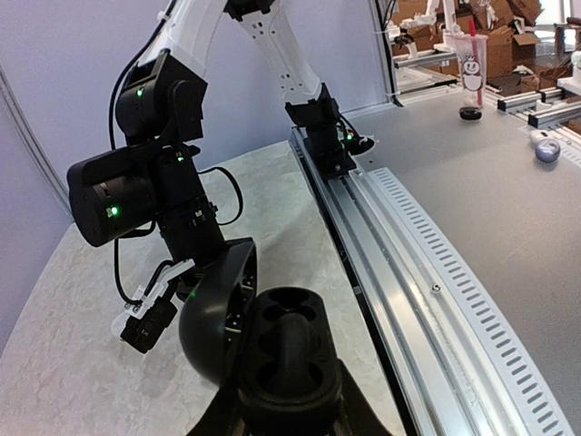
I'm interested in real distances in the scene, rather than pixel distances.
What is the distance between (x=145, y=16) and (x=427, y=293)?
0.802 metres

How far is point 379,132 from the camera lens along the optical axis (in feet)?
2.176

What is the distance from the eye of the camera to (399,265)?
14.16 inches

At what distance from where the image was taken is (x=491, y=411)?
192 millimetres

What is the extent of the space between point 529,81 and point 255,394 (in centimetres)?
406.5

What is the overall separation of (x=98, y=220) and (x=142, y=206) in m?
0.042

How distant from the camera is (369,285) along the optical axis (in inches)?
13.86

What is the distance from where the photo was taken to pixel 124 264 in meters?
0.530

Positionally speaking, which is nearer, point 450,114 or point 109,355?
point 109,355

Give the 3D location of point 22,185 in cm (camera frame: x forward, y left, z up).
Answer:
(63.6, 73.5, 7.8)

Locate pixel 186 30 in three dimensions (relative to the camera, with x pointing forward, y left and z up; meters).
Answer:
(0.255, 0.099, 0.179)

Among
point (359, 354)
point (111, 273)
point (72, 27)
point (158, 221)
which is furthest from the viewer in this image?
point (72, 27)

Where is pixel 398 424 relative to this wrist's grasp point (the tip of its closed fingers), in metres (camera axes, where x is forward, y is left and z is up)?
(0.124, -0.097, -0.132)

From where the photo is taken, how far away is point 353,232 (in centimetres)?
43.4

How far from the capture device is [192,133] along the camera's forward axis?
10.14 inches

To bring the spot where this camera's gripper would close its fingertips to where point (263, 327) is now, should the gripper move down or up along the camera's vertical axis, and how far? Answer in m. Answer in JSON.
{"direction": "up", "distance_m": 0.021}

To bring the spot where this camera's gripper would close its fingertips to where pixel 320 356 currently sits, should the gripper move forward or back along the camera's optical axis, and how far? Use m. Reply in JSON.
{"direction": "back", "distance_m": 0.022}

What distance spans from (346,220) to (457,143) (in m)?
0.298

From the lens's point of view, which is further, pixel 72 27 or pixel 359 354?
pixel 72 27

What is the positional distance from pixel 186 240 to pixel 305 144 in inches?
19.29

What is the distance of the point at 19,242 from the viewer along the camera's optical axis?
22.94 inches

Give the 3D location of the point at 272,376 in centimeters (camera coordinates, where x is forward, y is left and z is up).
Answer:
(6.5, 0.3, -3.7)

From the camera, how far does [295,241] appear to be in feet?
1.492

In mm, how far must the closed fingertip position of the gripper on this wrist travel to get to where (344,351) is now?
228

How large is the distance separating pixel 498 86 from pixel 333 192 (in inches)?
132.73

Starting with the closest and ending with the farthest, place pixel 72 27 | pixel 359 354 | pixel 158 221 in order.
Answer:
pixel 158 221, pixel 359 354, pixel 72 27

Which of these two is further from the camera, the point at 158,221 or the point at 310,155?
the point at 310,155
